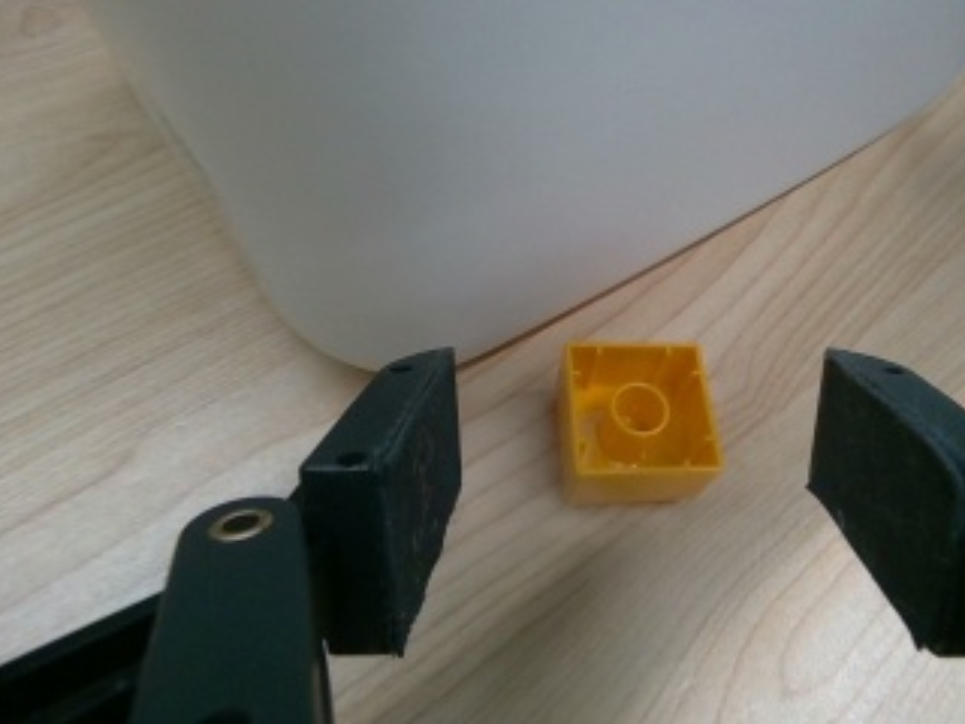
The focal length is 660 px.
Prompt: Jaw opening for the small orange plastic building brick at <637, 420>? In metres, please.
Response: 0.033

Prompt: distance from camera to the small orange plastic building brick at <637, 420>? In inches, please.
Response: 5.8

